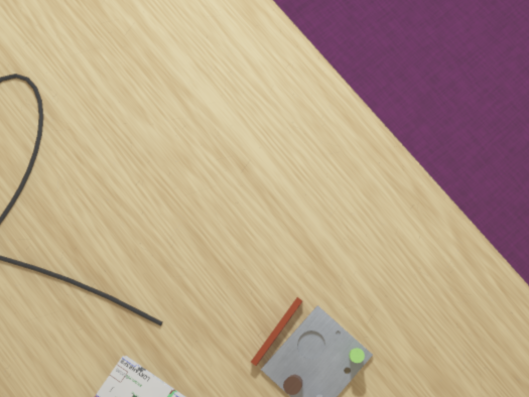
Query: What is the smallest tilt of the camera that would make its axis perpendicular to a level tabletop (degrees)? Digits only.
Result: 14
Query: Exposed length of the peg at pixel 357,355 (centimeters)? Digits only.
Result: 3.8
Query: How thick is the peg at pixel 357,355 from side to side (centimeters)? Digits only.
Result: 1.8
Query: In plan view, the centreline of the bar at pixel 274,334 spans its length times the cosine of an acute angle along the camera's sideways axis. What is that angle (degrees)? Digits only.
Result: 53
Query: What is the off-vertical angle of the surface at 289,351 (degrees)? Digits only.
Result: 90
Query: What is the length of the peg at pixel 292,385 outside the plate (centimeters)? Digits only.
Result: 6.4
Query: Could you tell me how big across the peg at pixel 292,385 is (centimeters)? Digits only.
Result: 2.2
